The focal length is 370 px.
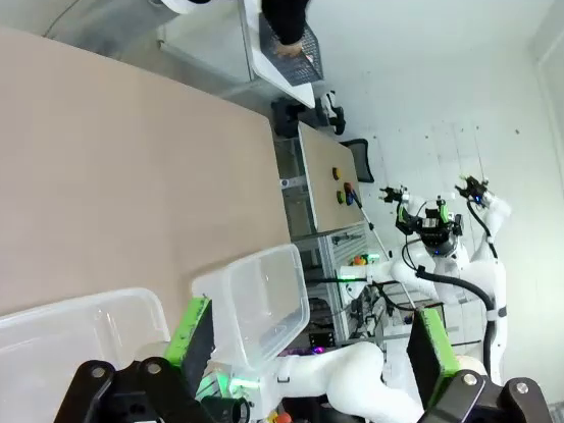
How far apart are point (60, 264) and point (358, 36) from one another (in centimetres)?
320.5

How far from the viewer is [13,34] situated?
388mm

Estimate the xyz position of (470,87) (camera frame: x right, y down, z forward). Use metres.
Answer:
(1.847, -1.238, 3.179)

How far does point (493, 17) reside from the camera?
2509mm

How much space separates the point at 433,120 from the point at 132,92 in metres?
3.341

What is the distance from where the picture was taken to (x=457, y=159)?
10.802ft

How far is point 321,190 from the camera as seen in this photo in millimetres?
2109

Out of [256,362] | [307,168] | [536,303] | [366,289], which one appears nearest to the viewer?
[256,362]

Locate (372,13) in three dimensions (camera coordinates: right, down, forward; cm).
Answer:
(73.0, -162.6, 267.4)

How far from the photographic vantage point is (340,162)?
2551 mm

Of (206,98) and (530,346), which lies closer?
(206,98)

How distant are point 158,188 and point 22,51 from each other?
34.3 centimetres

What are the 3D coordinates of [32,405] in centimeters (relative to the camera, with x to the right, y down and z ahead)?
(-31.4, 23.8, 33.9)

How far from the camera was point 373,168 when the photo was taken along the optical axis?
3.677 metres

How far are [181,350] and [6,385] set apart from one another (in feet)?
1.297

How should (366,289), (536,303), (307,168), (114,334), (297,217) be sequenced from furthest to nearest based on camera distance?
1. (536,303)
2. (366,289)
3. (297,217)
4. (307,168)
5. (114,334)

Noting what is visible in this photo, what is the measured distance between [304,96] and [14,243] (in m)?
1.434

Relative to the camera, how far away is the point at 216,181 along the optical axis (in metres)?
0.831

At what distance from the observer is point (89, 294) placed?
472mm

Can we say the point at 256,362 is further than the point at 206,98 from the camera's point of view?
No

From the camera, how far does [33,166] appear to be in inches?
16.56

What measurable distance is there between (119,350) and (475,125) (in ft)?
11.765

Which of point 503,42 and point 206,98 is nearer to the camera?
point 206,98
